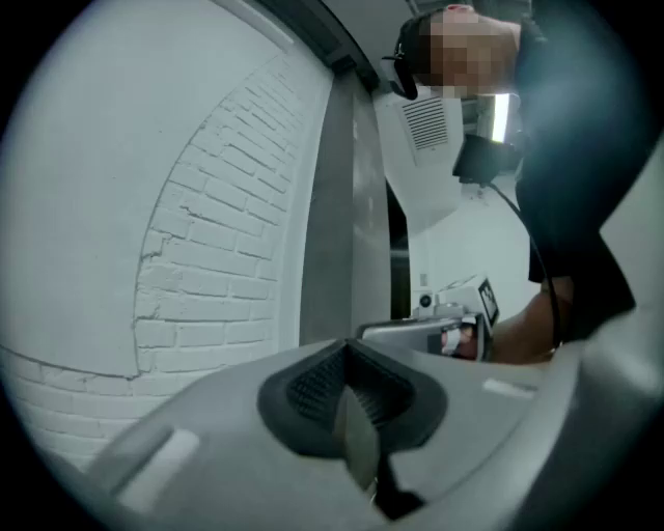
[request] distance camera pixel (275, 334)
[centimetres] Leave out the unit.
[reply] 47.2
[request] Relative to pixel (440, 327), how far back does pixel (209, 161) sit? [centimetres] Leave out the unit.
[reply] 19.3
[request] What's the straight distance from pixel (275, 334) over to pixel (440, 327)? [centimetres] Leave out the unit.
[reply] 49.0
[request] Which is the far one, pixel (355, 173) or pixel (458, 230)?
[reply] pixel (458, 230)
[request] What's the camera's distance to pixel (276, 257)? [centimetres] Leave out the unit.
[reply] 50.4
[request] Estimate the distance from the camera to pixel (289, 151). [centimetres] Leave out the unit.
[reply] 56.4
[request] Pixel (209, 161) and pixel (355, 173): distance? [centimetres] Leave out the unit.
[reply] 46.2
